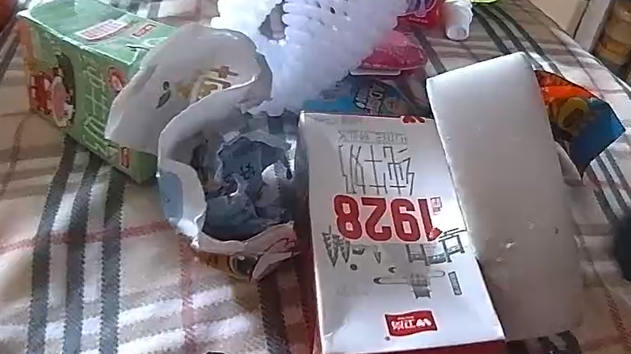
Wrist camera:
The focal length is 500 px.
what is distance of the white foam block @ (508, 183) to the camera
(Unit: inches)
That's 5.0 in.
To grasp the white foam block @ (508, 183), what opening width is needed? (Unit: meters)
Around 0.030 m across.
